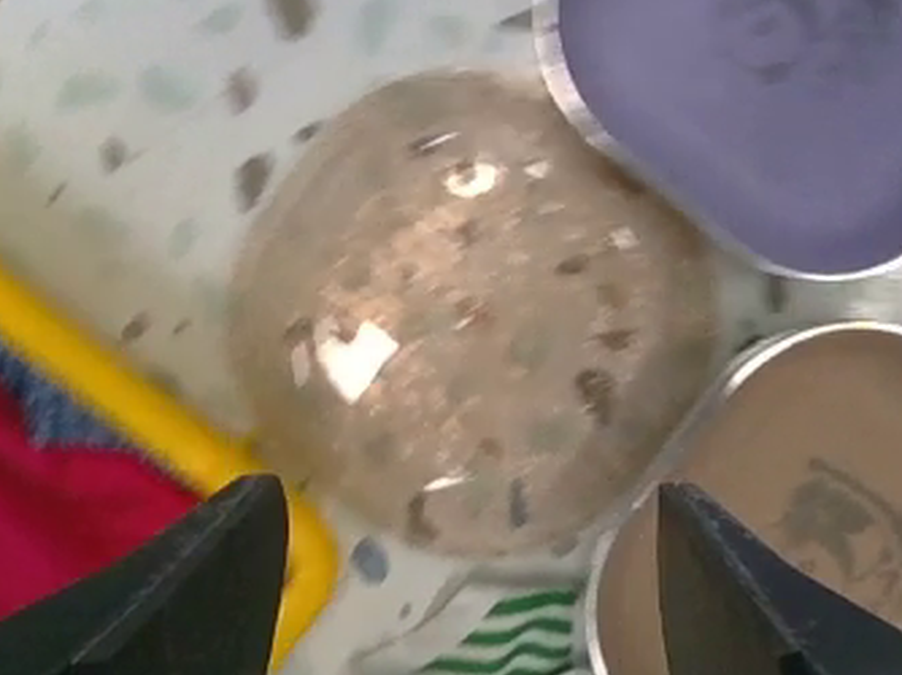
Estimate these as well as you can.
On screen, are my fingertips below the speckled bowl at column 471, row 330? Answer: Yes
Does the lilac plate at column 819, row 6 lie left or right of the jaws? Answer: Right
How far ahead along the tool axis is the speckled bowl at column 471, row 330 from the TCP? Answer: 153 millimetres
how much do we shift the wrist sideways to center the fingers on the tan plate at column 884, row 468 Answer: Right by 124 millimetres
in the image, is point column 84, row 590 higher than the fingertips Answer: No
